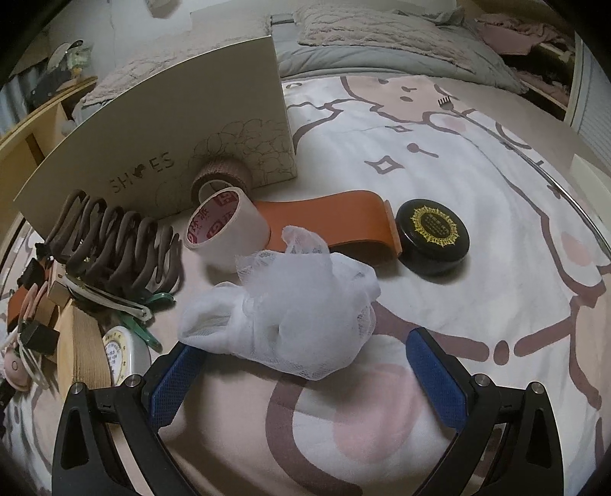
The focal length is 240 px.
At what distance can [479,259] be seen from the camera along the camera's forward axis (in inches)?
4.71

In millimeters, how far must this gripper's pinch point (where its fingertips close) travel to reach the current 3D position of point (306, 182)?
110

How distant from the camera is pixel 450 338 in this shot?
96 mm

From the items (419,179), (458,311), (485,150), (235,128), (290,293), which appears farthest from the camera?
(485,150)

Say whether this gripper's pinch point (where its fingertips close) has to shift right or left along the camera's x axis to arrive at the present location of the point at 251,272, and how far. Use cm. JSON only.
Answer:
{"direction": "left", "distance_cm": 2.1}

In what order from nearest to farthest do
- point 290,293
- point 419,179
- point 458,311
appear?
point 290,293 → point 458,311 → point 419,179

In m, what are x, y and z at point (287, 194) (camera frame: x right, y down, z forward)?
(-0.015, -0.051, 0.171)

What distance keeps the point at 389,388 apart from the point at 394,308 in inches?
1.55

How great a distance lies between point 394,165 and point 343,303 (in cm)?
15.8

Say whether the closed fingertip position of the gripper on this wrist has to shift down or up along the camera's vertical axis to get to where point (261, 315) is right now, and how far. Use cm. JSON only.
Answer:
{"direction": "up", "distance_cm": 1.9}

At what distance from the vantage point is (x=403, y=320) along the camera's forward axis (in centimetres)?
10.5

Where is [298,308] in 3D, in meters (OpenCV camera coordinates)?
(-0.003, 0.014, 0.073)

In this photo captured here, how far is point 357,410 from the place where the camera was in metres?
0.082

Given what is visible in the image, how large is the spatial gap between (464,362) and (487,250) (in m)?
0.079

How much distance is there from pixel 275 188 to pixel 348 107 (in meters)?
0.218

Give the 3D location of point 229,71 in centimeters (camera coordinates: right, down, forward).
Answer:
(-4.8, -11.7, 10.3)

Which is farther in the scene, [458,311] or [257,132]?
[257,132]

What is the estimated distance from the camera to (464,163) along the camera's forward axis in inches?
7.13

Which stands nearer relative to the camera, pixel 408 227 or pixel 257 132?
pixel 408 227

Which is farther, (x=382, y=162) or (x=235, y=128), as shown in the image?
(x=382, y=162)

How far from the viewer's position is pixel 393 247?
0.113 metres

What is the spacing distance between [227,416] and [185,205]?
0.528 ft

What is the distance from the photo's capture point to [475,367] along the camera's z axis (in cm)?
8.4

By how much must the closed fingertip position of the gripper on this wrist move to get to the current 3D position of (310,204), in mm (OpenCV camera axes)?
(1, -72, 13)

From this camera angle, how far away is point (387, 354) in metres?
0.096

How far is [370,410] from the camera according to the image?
0.081 m

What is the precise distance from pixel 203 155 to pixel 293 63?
65.4 centimetres
